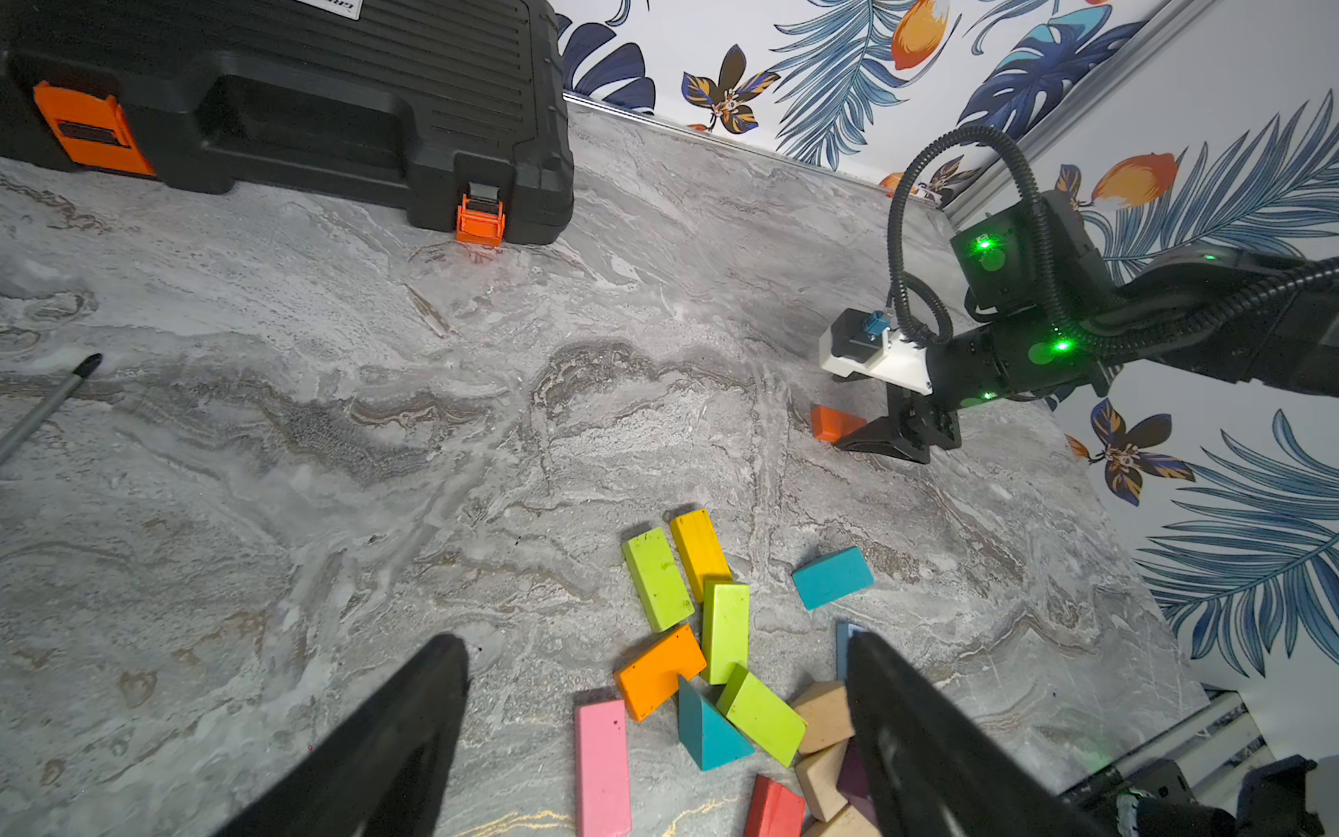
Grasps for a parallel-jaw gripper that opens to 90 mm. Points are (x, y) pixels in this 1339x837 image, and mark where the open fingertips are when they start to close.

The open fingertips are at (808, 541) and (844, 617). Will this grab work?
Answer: Yes

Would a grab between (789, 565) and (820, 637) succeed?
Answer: No

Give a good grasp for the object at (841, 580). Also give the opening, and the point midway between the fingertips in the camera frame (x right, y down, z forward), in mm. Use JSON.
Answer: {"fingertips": [[811, 546], [840, 612]], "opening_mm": 52, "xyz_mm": [139, 143, 390]}

